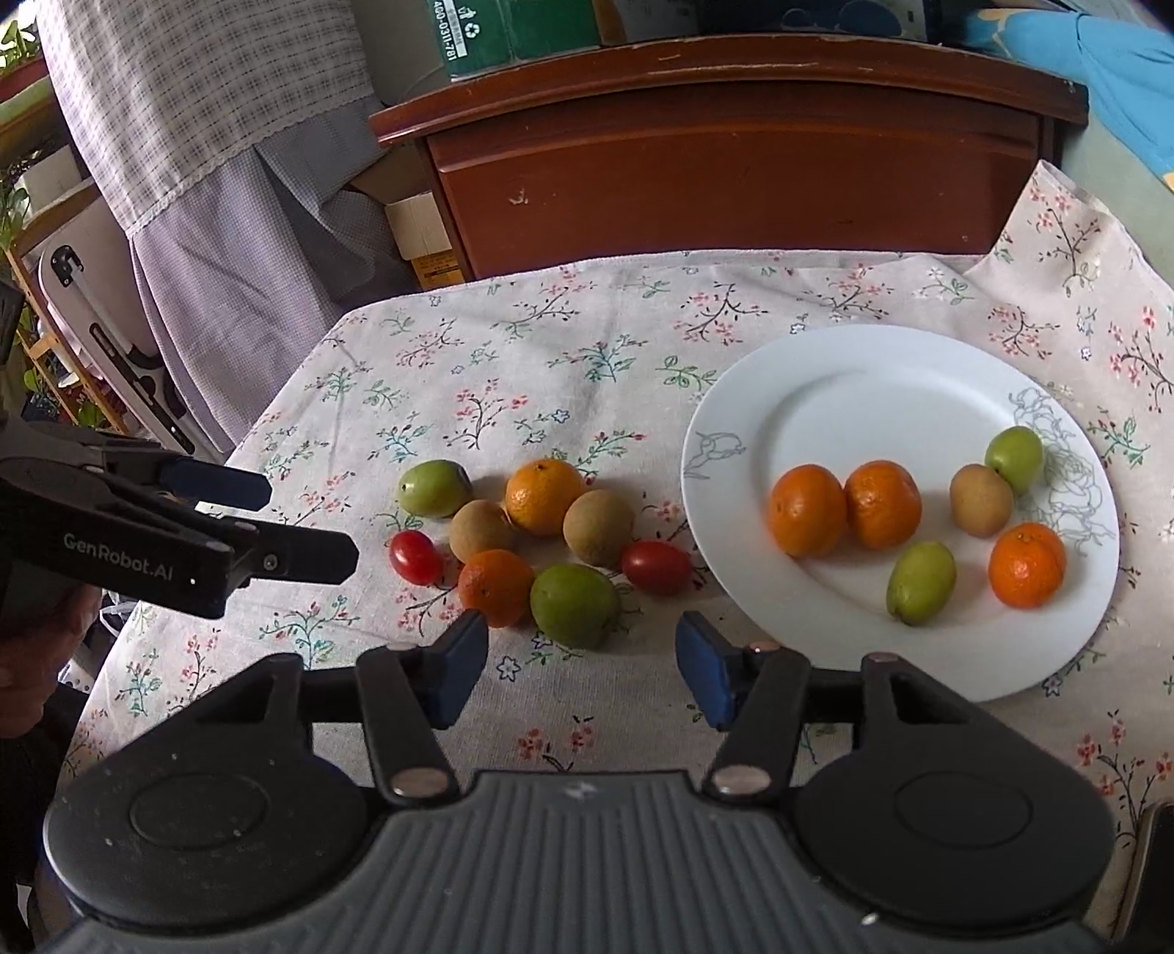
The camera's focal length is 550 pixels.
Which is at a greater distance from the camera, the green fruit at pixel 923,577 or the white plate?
The white plate
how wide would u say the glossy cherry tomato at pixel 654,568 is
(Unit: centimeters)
2.7 centimeters
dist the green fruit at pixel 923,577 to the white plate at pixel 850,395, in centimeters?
11.8 centimeters
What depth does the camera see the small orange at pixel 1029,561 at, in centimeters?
13.9 centimeters
